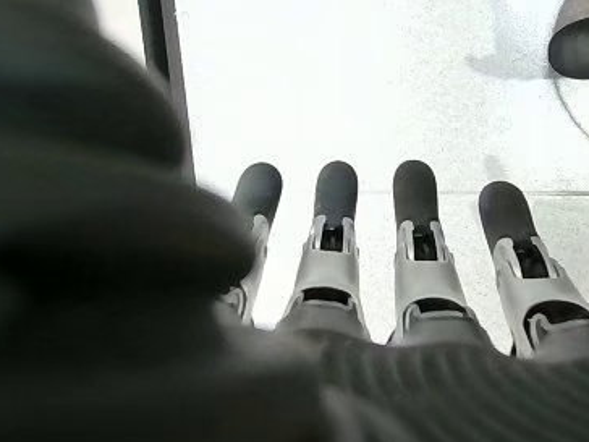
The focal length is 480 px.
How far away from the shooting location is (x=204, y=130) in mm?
717

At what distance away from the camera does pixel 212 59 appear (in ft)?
2.247

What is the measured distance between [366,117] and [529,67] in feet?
0.656

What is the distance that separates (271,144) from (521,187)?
33.3 centimetres

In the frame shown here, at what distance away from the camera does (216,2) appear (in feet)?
2.173

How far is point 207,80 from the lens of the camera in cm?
69.7

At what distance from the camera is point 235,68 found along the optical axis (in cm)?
67.4

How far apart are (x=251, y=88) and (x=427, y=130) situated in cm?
25.5

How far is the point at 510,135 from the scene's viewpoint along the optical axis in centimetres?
54.1

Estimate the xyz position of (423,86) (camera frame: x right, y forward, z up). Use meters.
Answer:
(0.157, 0.567, 0.164)

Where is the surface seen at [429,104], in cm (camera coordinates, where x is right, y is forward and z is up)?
(16.5, 56.9, 14.2)

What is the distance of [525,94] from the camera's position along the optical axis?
1.725ft

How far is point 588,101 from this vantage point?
0.505 meters

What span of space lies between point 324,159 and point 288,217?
0.335 feet

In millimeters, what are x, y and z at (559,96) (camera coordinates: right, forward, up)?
(298, 514, 140)

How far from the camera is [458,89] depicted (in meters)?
0.552

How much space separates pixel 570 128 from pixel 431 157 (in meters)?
0.158
